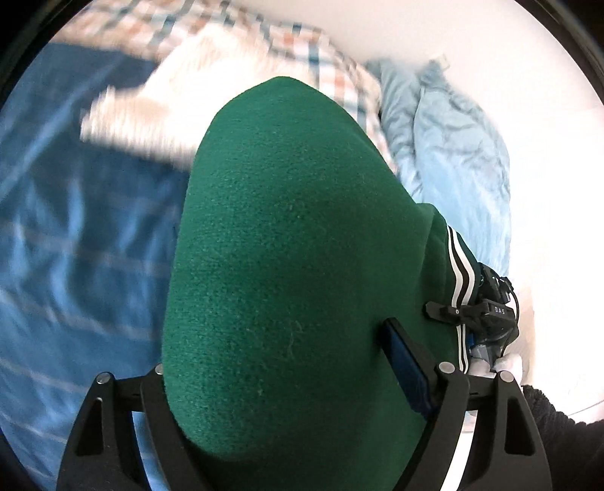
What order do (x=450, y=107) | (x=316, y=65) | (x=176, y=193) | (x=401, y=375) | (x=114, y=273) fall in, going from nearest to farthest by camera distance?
(x=401, y=375) → (x=114, y=273) → (x=176, y=193) → (x=316, y=65) → (x=450, y=107)

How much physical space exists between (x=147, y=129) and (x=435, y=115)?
869 mm

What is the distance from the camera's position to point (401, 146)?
0.635 m

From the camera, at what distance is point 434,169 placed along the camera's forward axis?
590mm

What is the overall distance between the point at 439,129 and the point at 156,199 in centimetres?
86.8

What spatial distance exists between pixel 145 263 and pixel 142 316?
0.053 metres

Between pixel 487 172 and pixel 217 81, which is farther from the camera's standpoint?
pixel 487 172

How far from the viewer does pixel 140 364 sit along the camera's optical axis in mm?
159

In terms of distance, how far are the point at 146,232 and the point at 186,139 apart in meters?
0.104

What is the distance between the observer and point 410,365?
7.6 cm

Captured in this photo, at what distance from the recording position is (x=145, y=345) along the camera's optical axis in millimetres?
169

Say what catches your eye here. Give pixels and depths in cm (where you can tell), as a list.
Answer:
- crumpled light blue duvet (453,151): 67.3 cm
- blue striped bedcover (76,234)
- white-striped cuff (459,276)
- plaid pillow (332,76): 48.3 cm
- green garment (287,264)
- white fluffy blanket (159,113): 16.9 cm

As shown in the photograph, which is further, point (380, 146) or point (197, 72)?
point (380, 146)

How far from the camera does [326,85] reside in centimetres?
48.1

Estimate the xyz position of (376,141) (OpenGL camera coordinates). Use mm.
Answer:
(207, 321, -568)

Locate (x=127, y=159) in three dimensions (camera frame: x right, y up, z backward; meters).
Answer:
(-0.202, 0.110, -0.189)

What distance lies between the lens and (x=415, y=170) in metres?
0.607

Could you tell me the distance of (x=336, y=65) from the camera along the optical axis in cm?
48.6
